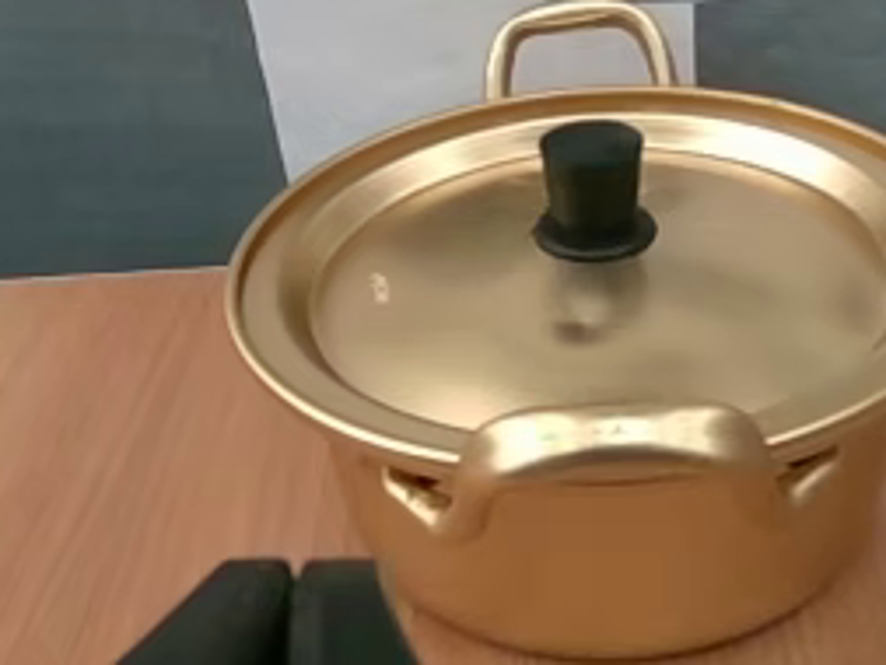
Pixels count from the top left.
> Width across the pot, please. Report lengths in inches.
6.2 in
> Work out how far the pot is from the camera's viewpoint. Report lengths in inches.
11.0 in
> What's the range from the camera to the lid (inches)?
12.4 in
